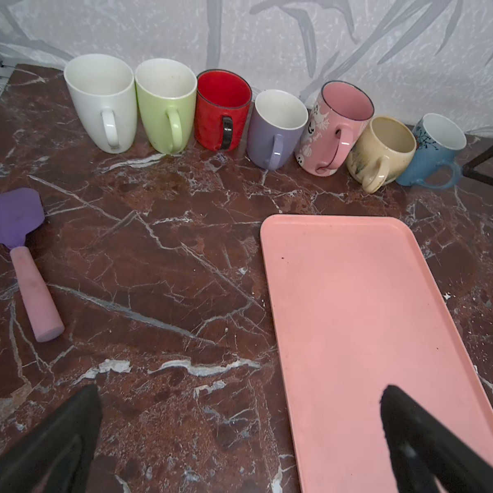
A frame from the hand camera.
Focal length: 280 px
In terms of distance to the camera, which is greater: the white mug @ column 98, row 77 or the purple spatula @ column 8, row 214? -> white mug
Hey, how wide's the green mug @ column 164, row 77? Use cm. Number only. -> 7.7
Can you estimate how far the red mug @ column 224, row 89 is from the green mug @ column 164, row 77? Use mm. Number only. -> 99
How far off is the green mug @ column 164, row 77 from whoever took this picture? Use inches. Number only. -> 16.0
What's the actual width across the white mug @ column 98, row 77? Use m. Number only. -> 0.079
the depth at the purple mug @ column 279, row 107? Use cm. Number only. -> 46.0
